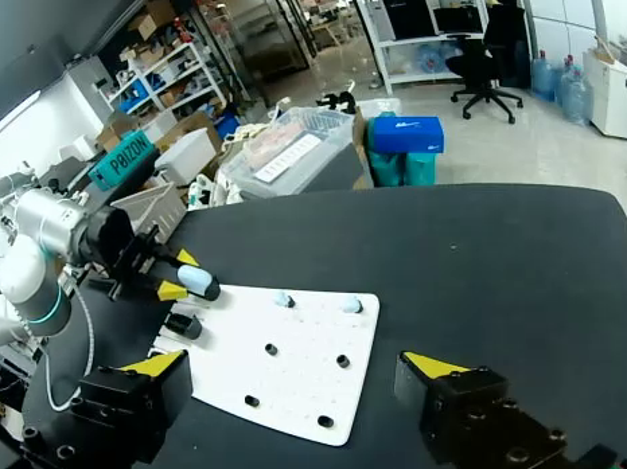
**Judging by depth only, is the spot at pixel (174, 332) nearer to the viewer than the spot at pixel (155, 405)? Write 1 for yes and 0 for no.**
0

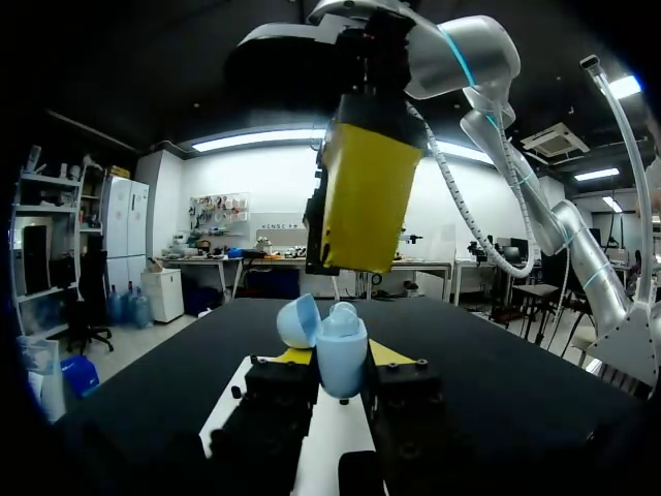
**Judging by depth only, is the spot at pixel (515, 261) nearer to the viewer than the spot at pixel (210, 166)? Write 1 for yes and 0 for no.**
1

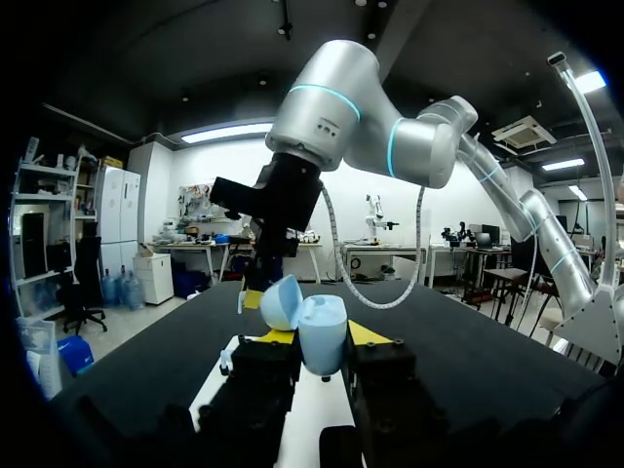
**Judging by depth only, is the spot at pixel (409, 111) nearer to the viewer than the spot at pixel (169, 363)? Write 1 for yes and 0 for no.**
0

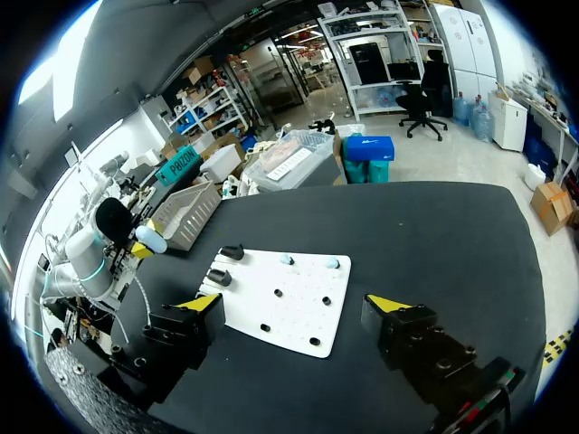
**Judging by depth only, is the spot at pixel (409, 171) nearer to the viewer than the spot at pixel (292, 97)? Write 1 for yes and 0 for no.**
1

